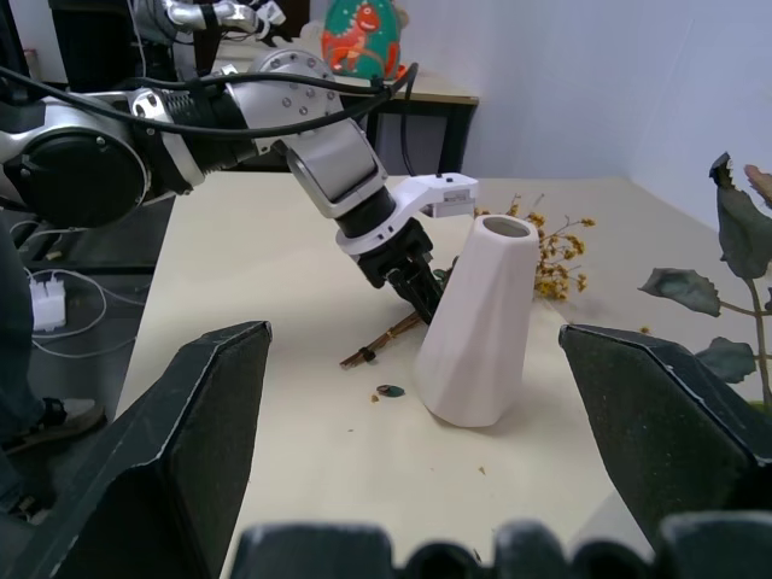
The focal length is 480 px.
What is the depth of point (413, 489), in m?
0.303
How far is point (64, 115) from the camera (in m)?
0.266
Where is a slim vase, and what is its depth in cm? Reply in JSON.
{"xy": [483, 319], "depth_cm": 30.1}
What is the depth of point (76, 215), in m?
0.281
